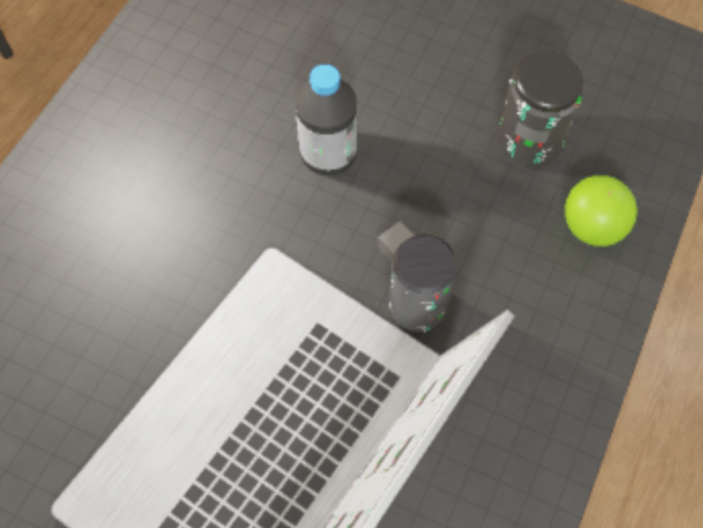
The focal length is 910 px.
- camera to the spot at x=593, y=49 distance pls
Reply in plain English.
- The spot at x=593, y=49 has a depth from the camera of 118.2 centimetres.
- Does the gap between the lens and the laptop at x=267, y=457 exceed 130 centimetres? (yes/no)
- No
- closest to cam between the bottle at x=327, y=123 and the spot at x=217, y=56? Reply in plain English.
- The bottle at x=327, y=123 and the spot at x=217, y=56 differ in depth, and the closer of them is the bottle at x=327, y=123.
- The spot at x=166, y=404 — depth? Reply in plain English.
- From the lens, the spot at x=166, y=404 is about 98.0 centimetres away.
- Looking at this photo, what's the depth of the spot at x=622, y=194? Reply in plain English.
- The depth of the spot at x=622, y=194 is 100.9 centimetres.
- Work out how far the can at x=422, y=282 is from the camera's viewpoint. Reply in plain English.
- The camera sees the can at x=422, y=282 at a depth of 91.4 centimetres.
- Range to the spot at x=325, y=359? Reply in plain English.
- The camera sees the spot at x=325, y=359 at a depth of 99.6 centimetres.
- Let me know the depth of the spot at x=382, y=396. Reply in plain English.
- The distance between the camera and the spot at x=382, y=396 comes out to 97.9 centimetres.
